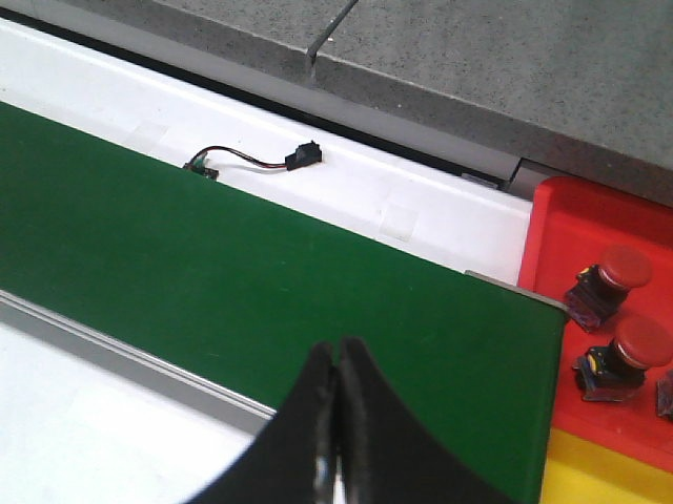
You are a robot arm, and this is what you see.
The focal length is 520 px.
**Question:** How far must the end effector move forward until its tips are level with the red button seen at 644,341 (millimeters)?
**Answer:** Approximately 210 millimeters.

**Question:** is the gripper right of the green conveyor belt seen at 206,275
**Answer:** Yes.

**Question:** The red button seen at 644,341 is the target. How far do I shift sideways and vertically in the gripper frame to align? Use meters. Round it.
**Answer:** The in-plane displacement from the gripper axis to the red button seen at 644,341 amounts to 0.21 meters to the right and 0.12 meters down.

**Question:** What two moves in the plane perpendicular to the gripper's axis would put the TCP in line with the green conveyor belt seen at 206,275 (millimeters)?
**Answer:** Move the gripper 94 millimeters to the left and 81 millimeters down.

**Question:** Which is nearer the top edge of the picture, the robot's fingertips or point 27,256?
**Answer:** Point 27,256 is closer to the top edge than the robot's fingertips.

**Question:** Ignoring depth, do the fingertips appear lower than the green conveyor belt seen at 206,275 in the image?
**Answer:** Yes.

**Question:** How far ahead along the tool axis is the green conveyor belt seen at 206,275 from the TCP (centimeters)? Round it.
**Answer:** About 24 centimeters.

